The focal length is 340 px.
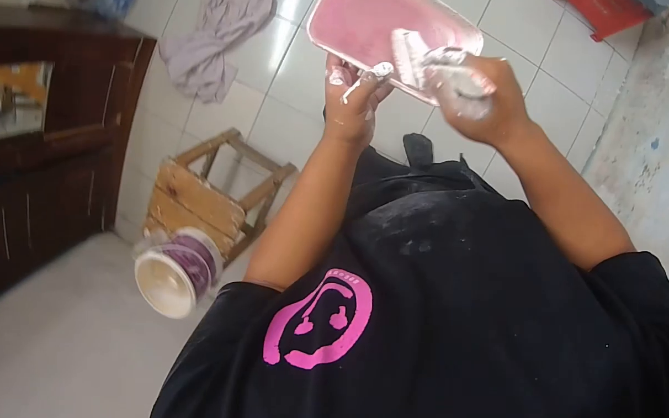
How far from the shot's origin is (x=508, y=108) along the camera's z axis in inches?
10.57

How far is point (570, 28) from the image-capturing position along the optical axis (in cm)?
97.8

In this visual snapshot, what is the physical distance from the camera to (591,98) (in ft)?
3.510

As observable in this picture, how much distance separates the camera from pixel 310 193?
0.379 metres

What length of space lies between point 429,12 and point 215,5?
3.821 feet

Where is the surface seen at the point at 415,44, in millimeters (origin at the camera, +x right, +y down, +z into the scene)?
(84, -176, 326)

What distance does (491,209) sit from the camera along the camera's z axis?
0.347 meters

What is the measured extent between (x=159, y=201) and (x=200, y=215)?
0.153 metres

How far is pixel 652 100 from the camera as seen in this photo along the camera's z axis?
0.802m

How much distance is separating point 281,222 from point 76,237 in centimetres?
150.2

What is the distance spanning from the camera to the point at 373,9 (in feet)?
1.179

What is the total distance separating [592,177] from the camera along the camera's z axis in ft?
3.605

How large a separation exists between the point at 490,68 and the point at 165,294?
886 millimetres

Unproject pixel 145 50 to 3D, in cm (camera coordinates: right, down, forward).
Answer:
(-86.5, -66.6, 122.0)

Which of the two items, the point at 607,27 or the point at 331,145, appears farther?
the point at 607,27

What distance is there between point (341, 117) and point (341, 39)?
4.35 inches

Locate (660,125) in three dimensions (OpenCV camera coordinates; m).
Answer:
(1.157, -0.263, 0.764)

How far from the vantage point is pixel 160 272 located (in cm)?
85.1

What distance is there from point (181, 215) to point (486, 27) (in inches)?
49.15
